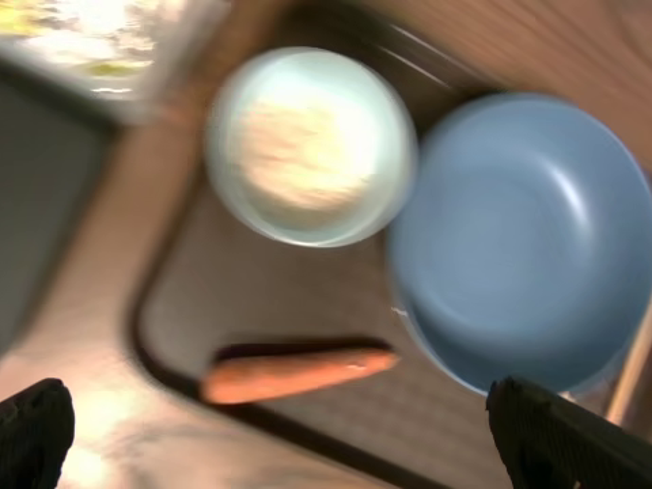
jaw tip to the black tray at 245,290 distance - 20.8cm
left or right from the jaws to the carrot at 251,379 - Left
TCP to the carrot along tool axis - 13.9cm
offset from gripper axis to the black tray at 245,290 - Left 2.2cm and down 8.8cm
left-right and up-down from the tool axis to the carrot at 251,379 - Left 1.5cm and down 12.3cm
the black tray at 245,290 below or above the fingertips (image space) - Above
